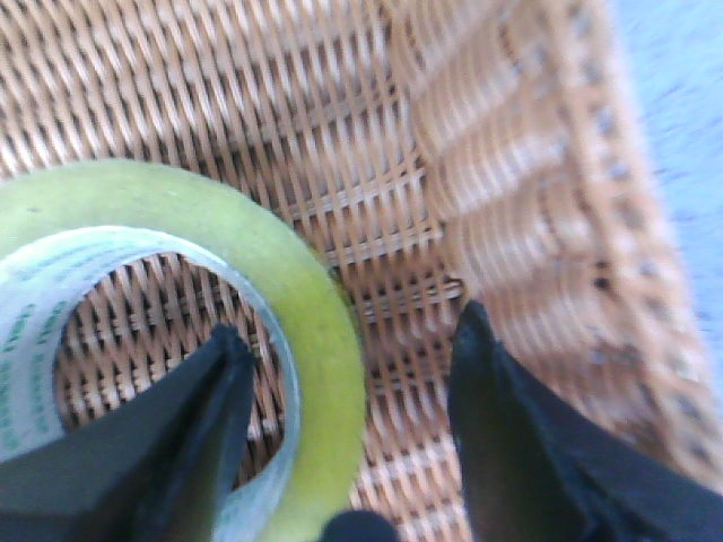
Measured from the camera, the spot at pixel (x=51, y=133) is 18.5 cm away.
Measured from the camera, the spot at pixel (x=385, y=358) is 18.0 cm away.
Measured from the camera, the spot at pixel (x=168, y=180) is 12.9 cm away.
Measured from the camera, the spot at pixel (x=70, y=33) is 18.6 cm away.
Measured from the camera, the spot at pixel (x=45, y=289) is 15.3 cm away.
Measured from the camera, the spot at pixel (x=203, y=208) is 12.8 cm away.
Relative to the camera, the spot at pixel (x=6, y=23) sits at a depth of 18.5 cm.
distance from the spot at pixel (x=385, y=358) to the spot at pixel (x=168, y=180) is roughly 9.0 cm
